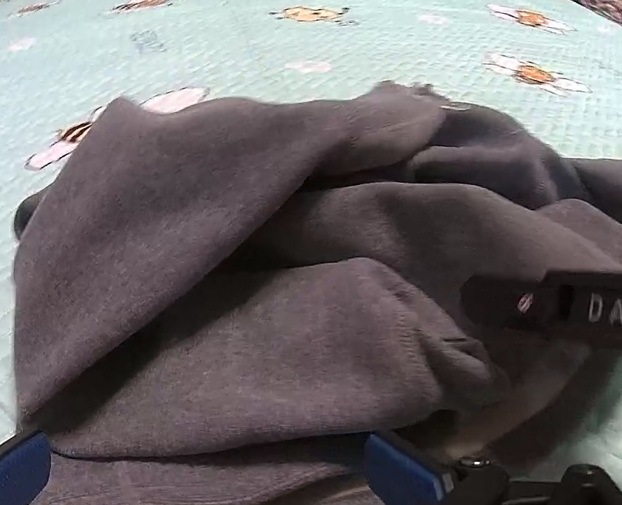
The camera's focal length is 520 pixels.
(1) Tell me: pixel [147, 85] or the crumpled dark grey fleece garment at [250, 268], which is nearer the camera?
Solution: crumpled dark grey fleece garment at [250, 268]
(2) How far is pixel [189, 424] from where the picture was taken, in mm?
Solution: 194
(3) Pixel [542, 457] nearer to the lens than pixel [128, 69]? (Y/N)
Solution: Y
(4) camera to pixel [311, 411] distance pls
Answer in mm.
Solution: 195
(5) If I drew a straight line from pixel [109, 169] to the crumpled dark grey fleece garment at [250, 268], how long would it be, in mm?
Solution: 83
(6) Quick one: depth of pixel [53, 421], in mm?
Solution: 199
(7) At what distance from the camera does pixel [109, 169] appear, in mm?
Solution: 222
